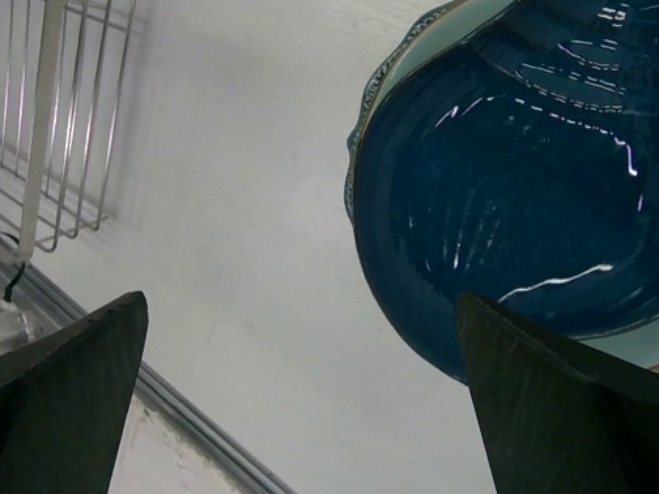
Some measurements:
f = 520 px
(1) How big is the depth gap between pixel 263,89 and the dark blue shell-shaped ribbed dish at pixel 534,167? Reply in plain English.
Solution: It's 0.156 m farther away.
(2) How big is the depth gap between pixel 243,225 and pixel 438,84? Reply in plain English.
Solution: It's 0.174 m farther away.
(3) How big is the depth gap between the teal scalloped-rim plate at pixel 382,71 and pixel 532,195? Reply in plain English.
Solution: It's 0.049 m farther away.
